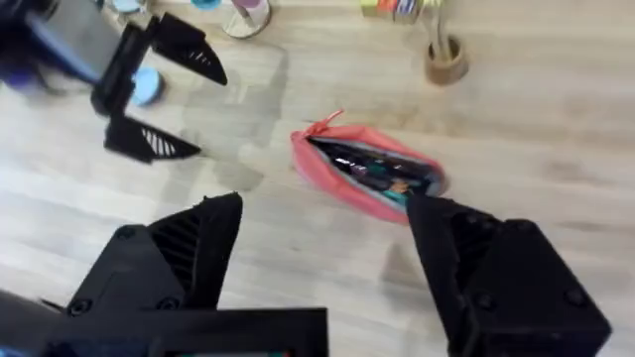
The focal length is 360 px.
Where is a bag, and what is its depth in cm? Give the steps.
Position in the image: (353, 162)
Opposite edges: (346, 201), (382, 135)
Span in pixels = sqrt((382 - 346)^2 + (201 - 135)^2) = 75 px
Real span ≈ 10.2 cm
Depth = focal length * real span / span in pixels = 360 * 10.2 / 75 = 49.0 cm
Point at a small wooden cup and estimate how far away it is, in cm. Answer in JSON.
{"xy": [444, 70], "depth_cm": 52.4}
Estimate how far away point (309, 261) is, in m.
0.550
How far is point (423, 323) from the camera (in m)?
0.483
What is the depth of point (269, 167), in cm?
60.9
